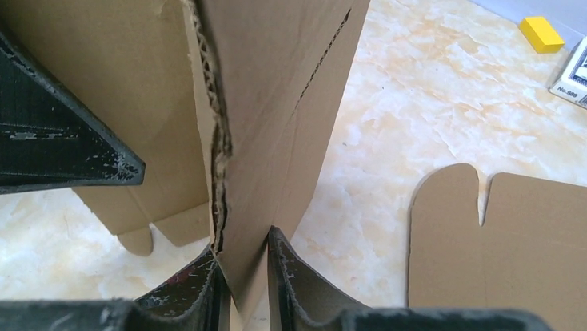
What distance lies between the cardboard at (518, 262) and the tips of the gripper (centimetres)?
24.8 centimeters
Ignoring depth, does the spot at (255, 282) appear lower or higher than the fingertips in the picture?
lower
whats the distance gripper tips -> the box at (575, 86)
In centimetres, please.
40.6 centimeters
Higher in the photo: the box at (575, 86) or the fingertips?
the box at (575, 86)
